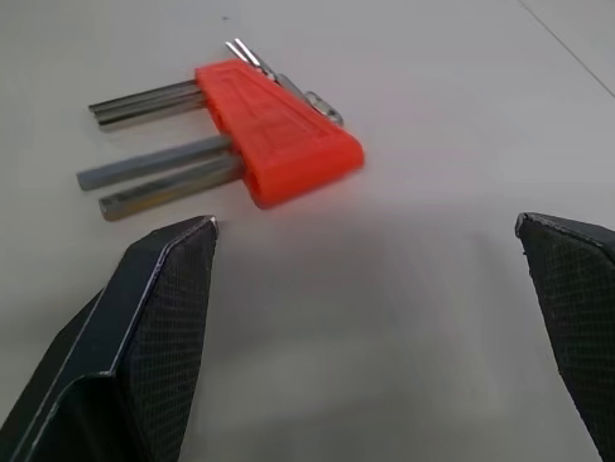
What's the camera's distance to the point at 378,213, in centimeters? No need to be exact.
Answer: approx. 13 cm
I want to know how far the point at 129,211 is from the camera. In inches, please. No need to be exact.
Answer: approx. 5 in
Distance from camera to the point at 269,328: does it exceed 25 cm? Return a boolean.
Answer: false
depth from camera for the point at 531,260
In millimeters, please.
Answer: approx. 98 mm
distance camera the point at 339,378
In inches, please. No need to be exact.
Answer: approx. 4 in
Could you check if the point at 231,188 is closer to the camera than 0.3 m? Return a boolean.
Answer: true
